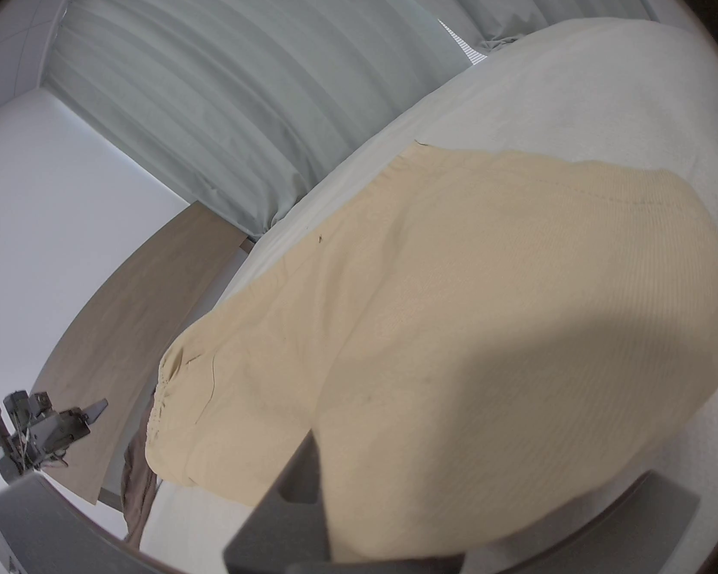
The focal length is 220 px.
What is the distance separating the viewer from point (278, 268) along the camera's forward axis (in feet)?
0.746

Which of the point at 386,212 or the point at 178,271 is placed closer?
the point at 386,212

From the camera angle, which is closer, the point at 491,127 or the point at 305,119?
the point at 491,127

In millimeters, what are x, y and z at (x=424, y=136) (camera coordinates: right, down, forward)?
(93, -210, 276)

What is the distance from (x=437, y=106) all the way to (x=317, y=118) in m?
0.684

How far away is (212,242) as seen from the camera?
1062 millimetres

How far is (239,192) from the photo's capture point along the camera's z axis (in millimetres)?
1092

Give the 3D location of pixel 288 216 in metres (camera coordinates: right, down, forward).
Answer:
(-0.312, -0.319, 0.952)

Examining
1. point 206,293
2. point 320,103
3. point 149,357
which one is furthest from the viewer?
point 206,293

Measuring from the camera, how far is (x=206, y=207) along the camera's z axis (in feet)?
3.654

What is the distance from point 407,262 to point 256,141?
115.8 centimetres

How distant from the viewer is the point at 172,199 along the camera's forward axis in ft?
3.385

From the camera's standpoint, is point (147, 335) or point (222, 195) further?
point (222, 195)

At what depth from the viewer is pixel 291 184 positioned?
1.039 metres

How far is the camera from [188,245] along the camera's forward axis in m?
0.950

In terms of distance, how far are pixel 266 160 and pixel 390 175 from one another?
1.056 meters

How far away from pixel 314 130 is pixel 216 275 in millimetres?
845

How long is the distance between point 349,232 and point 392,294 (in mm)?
93

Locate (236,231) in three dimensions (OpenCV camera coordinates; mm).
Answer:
(-724, -338, 1205)

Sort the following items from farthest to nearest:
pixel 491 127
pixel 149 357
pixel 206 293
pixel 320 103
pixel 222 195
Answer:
pixel 222 195 → pixel 206 293 → pixel 320 103 → pixel 149 357 → pixel 491 127

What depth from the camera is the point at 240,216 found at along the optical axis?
3.888 ft

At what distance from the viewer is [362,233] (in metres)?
0.161

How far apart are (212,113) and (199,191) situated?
1.494 ft
